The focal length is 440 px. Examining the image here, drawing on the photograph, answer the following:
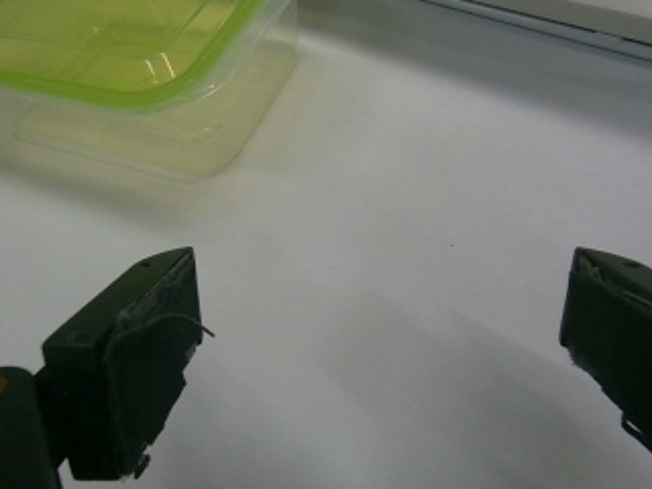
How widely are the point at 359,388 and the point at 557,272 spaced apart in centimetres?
7.0

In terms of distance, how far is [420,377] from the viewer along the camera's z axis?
0.412 ft

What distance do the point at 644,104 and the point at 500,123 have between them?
5.2 centimetres

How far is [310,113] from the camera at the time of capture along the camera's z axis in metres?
0.185

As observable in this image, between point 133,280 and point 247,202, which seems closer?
point 133,280

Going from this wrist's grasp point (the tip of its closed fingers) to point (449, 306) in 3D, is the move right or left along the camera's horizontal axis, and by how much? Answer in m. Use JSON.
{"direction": "right", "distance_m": 0.025}

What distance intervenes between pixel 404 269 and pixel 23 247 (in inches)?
5.83

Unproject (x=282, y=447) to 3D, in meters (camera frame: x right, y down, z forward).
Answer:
(-0.012, 0.056, 0.123)

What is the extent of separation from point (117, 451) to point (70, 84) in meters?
0.122

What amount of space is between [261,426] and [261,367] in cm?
1.7

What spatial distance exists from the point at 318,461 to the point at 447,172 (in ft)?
0.342

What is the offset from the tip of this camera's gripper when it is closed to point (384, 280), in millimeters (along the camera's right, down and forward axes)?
(6, 5, 31)

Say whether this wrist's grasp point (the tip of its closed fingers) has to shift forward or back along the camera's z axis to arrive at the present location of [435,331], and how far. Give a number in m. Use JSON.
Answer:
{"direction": "forward", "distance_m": 0.020}

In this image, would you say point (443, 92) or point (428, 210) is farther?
point (443, 92)

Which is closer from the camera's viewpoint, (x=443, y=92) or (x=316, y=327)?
(x=316, y=327)

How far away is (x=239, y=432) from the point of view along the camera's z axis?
0.127 meters

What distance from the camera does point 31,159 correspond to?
0.202 m

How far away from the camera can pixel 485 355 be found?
0.125 metres

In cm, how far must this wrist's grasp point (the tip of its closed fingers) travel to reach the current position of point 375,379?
3.6

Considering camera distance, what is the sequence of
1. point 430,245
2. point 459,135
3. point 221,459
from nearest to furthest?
point 221,459 < point 430,245 < point 459,135

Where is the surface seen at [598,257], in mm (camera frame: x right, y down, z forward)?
(53, 3, 84)

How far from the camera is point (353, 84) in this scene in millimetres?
189

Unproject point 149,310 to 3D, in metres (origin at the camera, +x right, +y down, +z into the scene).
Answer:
(-0.029, 0.011, 0.075)

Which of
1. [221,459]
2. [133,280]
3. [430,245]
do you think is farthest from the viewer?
[430,245]

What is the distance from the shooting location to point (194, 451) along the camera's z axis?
12.7cm

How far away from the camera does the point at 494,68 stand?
18.0 cm

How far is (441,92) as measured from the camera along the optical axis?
17.8 centimetres
